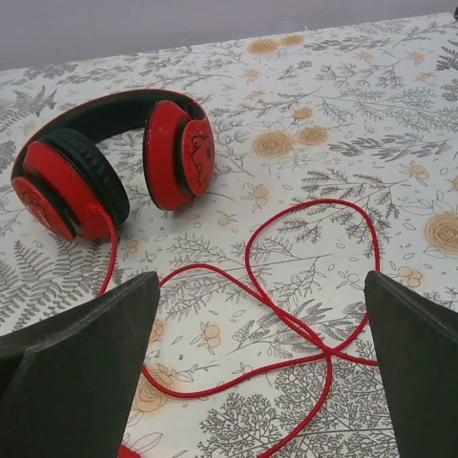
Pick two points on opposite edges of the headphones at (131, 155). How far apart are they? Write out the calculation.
Actual span ≈ 15.7 cm
Edge pixels: (20, 200), (209, 124)
Span in the image = √((209 − 20)² + (200 − 124)²) = 204 px
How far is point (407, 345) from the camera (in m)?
0.10
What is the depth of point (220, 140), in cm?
38.2
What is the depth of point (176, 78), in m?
0.47
